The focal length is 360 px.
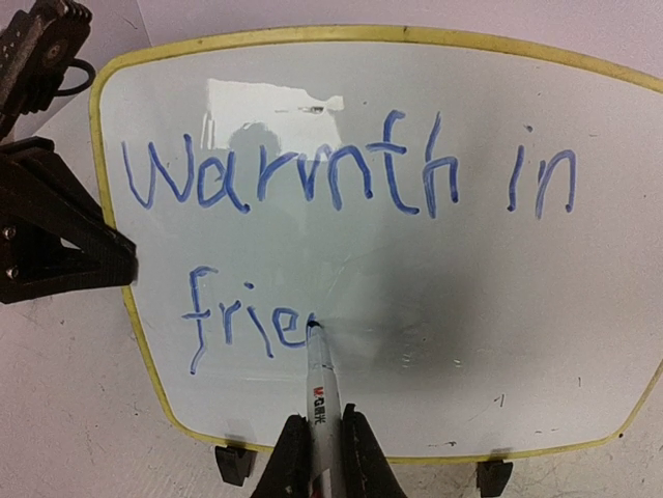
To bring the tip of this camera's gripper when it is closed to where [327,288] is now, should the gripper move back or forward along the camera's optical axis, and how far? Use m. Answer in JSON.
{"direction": "forward", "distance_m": 0.046}

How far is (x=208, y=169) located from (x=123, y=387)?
0.210 metres

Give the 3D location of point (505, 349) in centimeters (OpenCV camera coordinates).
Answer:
(8.1, 4.4, 14.2)

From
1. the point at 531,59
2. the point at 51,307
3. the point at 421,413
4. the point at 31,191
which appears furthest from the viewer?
the point at 51,307

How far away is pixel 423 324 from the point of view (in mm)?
141

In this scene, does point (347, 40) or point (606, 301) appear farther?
point (606, 301)

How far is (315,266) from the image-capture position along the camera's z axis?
13.7cm

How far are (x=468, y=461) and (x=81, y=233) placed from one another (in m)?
0.239

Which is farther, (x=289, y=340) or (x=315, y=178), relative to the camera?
(x=289, y=340)

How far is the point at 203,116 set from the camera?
119 mm

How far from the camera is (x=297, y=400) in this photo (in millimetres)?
169

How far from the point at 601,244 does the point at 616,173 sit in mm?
30

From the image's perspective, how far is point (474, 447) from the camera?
0.172 m

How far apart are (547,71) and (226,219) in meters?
0.131

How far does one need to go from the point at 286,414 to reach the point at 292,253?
0.093 m

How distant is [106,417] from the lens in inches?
8.74

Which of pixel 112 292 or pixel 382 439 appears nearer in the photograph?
pixel 382 439

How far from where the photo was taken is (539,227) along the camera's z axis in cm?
11.9

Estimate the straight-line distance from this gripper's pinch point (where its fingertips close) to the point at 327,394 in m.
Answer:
0.012

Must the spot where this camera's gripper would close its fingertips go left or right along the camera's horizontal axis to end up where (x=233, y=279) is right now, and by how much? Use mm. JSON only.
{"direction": "left", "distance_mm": 40}

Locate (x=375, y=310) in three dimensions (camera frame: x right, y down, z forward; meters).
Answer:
(0.021, 0.024, 0.142)

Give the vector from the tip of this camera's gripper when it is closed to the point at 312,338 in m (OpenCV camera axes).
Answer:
(-0.007, -0.017, 0.040)

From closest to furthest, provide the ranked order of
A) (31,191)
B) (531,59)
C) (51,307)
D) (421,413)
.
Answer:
1. (531,59)
2. (31,191)
3. (421,413)
4. (51,307)

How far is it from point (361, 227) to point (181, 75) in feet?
0.286

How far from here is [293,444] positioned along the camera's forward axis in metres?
0.074

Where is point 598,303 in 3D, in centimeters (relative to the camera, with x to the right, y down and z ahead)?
(12.4, 2.4, 12.7)

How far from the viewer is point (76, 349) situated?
0.256 meters
